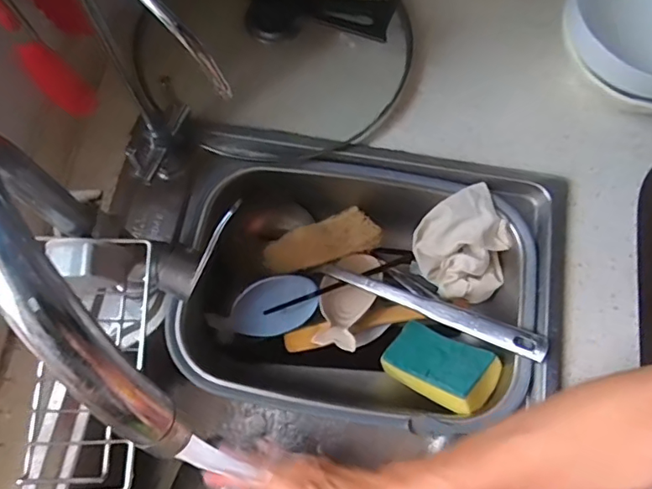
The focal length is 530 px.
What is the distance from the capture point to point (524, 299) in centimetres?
52.3

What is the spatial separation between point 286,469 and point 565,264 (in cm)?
33.4

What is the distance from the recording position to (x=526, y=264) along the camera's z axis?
21.20 inches

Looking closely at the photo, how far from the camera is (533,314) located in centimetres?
50.7

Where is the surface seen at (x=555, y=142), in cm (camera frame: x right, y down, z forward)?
(25.1, -11.2, 57.9)

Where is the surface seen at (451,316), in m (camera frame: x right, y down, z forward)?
(0.124, 0.071, 0.526)

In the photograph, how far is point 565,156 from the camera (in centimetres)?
57.3

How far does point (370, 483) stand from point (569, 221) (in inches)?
13.06

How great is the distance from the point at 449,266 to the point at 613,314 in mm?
162

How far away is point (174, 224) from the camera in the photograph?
534mm

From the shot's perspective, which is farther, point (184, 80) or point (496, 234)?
point (184, 80)

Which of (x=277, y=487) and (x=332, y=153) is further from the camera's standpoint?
(x=332, y=153)

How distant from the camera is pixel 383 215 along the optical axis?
24.08 inches

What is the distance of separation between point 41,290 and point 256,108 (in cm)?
45.9

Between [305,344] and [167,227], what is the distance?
19.0 cm

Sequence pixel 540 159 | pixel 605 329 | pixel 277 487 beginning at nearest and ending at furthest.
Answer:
pixel 277 487, pixel 605 329, pixel 540 159

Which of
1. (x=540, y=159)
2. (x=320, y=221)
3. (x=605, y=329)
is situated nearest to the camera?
(x=605, y=329)

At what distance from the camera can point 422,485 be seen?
0.39 m

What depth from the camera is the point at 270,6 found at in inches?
20.95

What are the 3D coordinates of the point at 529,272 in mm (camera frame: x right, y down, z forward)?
(205, 28, 533)

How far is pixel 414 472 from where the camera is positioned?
15.63 inches

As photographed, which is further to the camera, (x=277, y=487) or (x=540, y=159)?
(x=540, y=159)

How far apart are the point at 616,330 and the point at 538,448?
0.20 m
